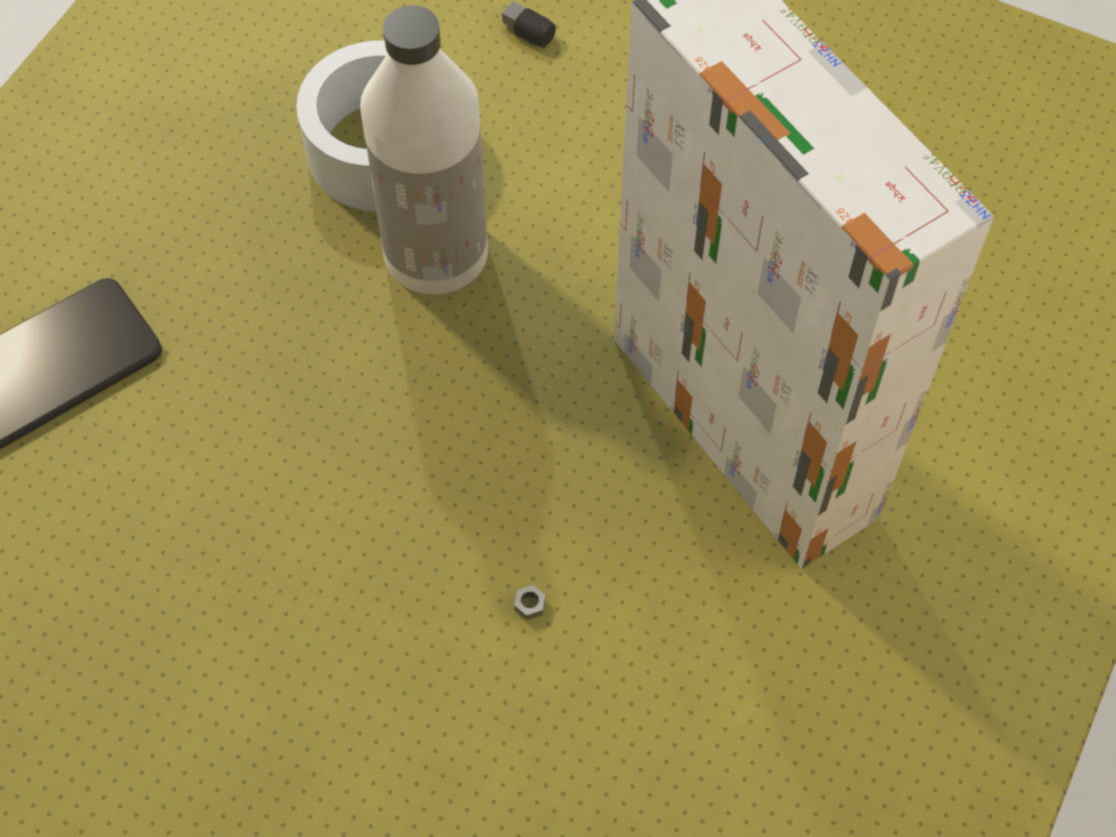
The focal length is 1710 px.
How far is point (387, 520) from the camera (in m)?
0.991
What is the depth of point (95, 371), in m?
1.030
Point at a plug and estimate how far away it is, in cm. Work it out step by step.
Location: (529, 24)
Edges: (504, 11), (553, 38)
Span in the image = √((553 - 504)² + (38 - 11)²) = 56 px
Physical span ≈ 3.9 cm
Distance = focal length · physical span / span in the image = 1710 · 3.9 / 56 = 119.1 cm
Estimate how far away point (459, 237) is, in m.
1.023
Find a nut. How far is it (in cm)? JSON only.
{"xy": [524, 594], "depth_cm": 96.3}
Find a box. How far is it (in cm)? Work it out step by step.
Location: (783, 260)
Edges: (629, 64), (917, 417)
Span in the image = √((917 - 629)² + (417 - 64)²) = 456 px
Physical span ≈ 23.2 cm
Distance = focal length · physical span / span in the image = 1710 · 23.2 / 456 = 87.0 cm
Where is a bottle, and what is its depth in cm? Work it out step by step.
Location: (425, 158)
Edges: (367, 153), (481, 145)
Span in the image = √((481 - 367)² + (153 - 145)²) = 114 px
Physical span ≈ 6.4 cm
Distance = focal length · physical span / span in the image = 1710 · 6.4 / 114 = 96.0 cm
